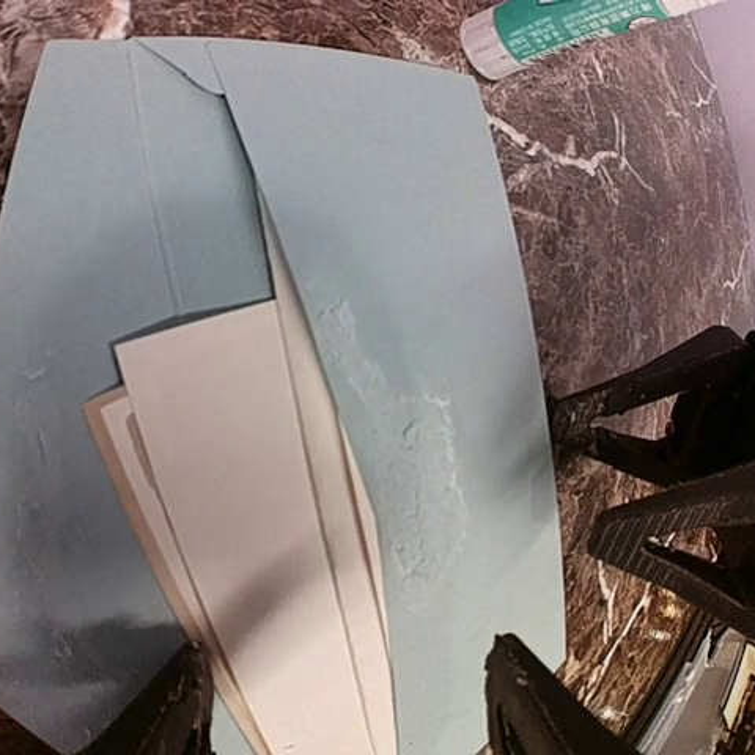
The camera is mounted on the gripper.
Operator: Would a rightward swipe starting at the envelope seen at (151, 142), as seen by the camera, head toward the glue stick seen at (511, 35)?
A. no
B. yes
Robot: B.
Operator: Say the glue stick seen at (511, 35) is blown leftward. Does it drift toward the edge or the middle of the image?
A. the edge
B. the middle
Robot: B.
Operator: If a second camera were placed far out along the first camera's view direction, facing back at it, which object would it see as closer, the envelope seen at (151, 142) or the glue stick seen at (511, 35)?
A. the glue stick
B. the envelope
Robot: A.
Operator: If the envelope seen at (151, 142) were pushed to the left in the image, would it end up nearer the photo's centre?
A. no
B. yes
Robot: A.
